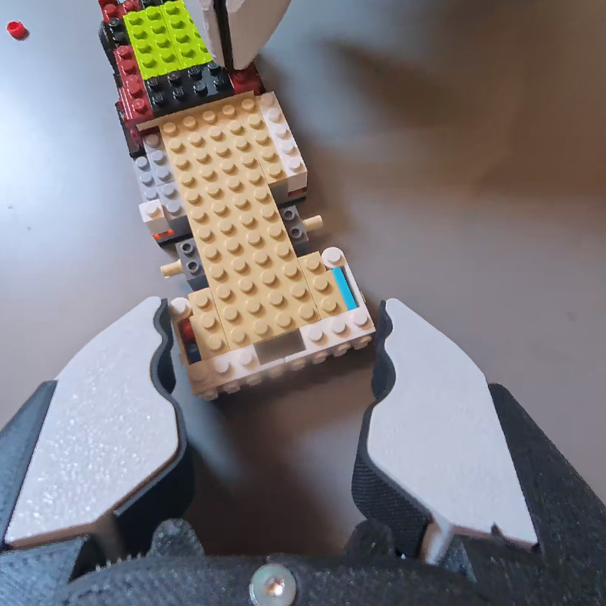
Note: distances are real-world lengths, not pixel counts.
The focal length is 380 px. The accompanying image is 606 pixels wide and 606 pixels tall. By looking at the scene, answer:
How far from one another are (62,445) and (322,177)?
0.464ft

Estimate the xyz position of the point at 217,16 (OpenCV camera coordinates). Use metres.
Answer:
(-0.031, -0.098, 0.137)

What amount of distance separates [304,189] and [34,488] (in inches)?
5.26

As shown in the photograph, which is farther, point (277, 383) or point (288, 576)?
point (277, 383)

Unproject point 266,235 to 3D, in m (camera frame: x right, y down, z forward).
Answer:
(-0.014, -0.024, 0.142)

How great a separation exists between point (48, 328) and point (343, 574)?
144mm

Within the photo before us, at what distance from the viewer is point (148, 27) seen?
0.538 feet

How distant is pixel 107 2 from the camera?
16.7cm

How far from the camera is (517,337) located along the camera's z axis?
15.2 centimetres

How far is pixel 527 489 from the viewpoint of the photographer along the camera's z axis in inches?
2.67

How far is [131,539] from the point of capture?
0.06 metres

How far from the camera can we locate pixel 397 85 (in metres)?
0.19

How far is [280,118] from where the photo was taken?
157mm

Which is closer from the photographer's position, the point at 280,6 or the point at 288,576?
the point at 288,576

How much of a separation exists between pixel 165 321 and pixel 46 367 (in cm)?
6.4

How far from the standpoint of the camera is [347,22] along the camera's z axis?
0.658 feet
